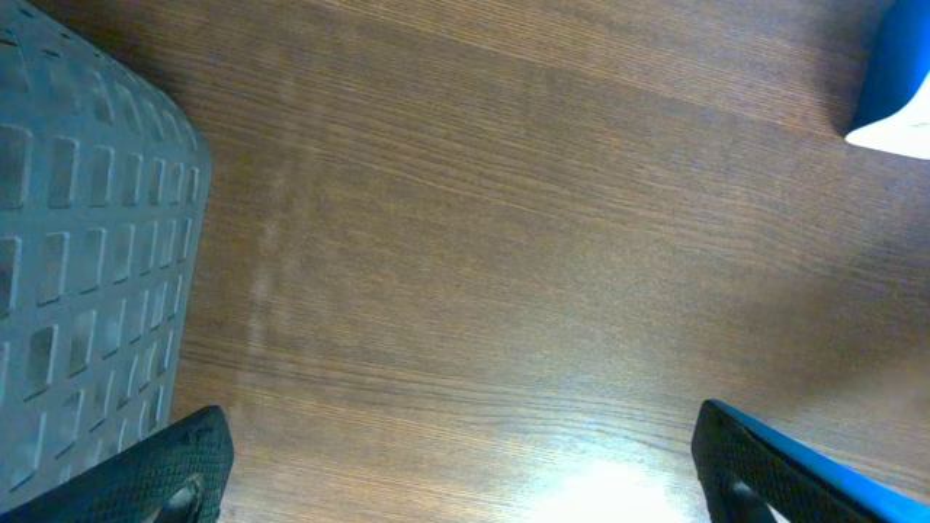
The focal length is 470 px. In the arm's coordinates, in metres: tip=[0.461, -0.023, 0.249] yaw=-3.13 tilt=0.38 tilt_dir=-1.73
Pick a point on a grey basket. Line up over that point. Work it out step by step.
Grey basket: pixel (105, 154)
Spot straight below the gripper: (441, 277)
Offset right in the picture ≈ -0.148 m
Offset up in the picture ≈ 0.069 m
Picture right, in the arm's axes = (cos(yaw), sin(yaw)) = (cos(-3.13), sin(-3.13)) = (-1.000, -0.012)
Picture up, in the arm's axes = (-sin(yaw), cos(yaw)) = (0.012, -1.000)
Move = offset right × picture right + offset up × picture up = -0.148 × (-1.000, -0.012) + 0.069 × (0.012, -1.000) = (0.149, -0.067) m
Target = tip + move = (0.461, -0.023) + (0.149, -0.067) = (0.610, -0.090) m
Distance to move = √(0.149² + (-0.067)²) = 0.163 m
Lined up before moving (within 0.02 m)? 0.163 ≥ 0.02, so no
